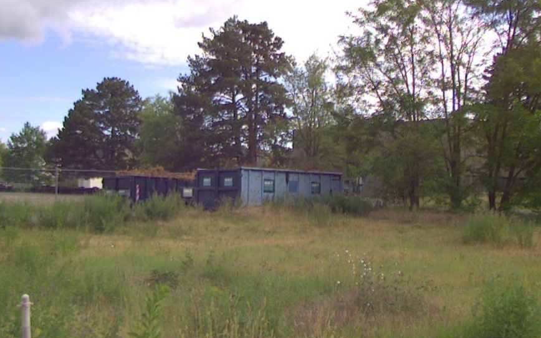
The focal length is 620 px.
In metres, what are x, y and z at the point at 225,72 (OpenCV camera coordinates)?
(-4.94, -9.95, 66.71)

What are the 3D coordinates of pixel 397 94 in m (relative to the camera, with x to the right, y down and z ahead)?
(4.49, -2.57, 23.11)

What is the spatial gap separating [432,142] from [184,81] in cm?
4328

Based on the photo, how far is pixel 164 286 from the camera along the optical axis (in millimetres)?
8632

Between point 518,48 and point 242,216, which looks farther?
point 518,48

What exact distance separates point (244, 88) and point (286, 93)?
4290 mm

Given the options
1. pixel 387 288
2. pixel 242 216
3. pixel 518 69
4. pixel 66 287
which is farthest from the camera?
pixel 518 69

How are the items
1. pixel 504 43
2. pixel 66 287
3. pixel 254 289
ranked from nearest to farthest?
pixel 66 287
pixel 254 289
pixel 504 43

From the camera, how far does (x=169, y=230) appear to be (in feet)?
52.5

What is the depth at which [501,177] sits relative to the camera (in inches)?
973

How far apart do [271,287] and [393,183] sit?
1886 centimetres

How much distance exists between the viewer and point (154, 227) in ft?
47.6

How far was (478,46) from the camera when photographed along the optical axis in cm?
2641

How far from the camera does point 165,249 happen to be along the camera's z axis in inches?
479

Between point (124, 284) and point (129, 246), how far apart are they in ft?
17.4

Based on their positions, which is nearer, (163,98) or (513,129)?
(513,129)

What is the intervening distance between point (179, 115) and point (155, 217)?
5869 cm

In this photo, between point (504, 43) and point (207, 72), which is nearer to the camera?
point (504, 43)

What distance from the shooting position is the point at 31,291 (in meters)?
6.51

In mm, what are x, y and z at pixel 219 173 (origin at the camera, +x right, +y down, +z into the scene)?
(-1961, 145, 23495)

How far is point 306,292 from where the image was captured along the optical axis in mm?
7670

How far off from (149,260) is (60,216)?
247 inches

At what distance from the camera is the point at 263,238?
15.5 metres
